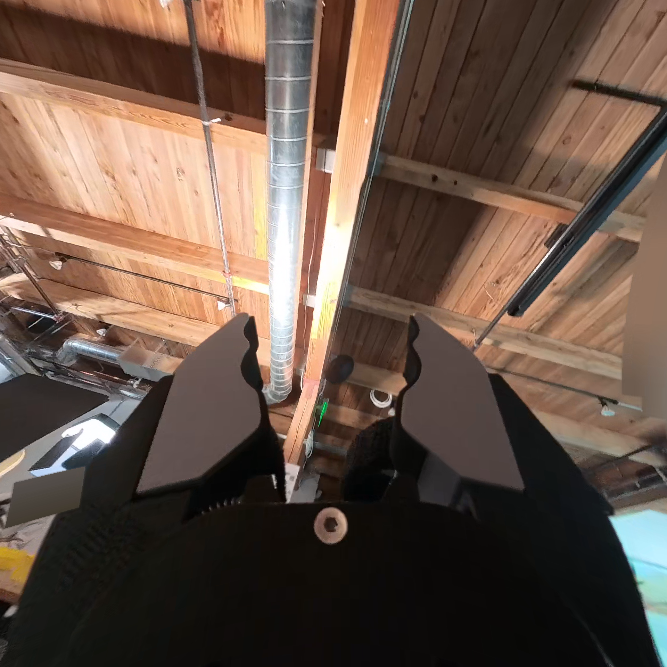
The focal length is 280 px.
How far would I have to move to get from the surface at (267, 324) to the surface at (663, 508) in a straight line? 6.72 metres
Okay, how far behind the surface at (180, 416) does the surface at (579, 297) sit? 2.53 metres
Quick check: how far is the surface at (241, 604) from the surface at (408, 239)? 2.78 metres
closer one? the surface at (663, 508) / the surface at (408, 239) The surface at (408, 239)
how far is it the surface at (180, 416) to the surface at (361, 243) 2.78 metres
